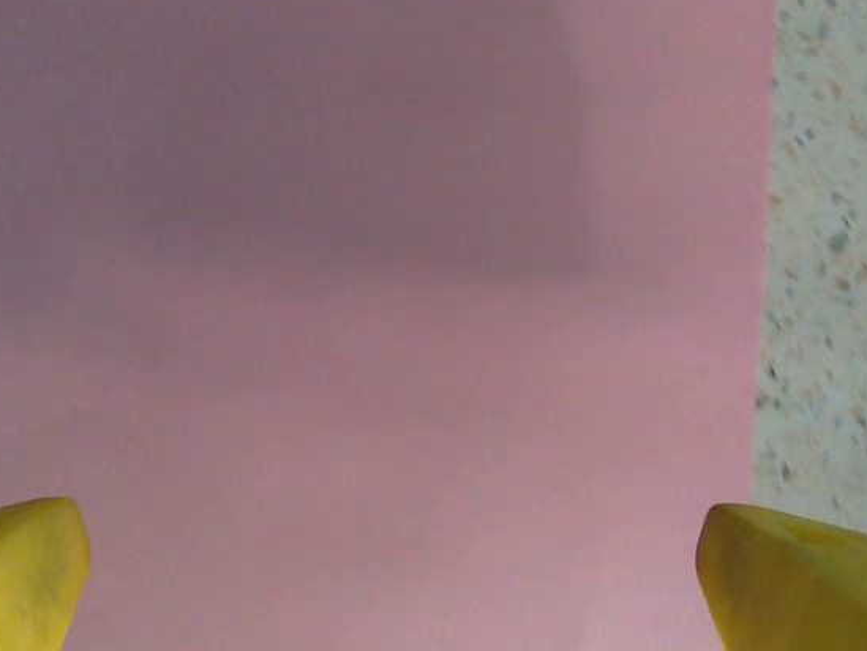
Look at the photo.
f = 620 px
<question>How far is the pink sheet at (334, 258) in front of your fingers, counting only the gripper's forward direction?
A. 12 mm B. 20 mm C. 54 mm D. 33 mm</question>
<answer>C</answer>
<question>For a straight-on approach to the pink sheet, what lateral and vertical repositioning does the gripper need first?
A. 12 mm left, 23 mm down B. 12 mm left, 23 mm up</question>
<answer>B</answer>
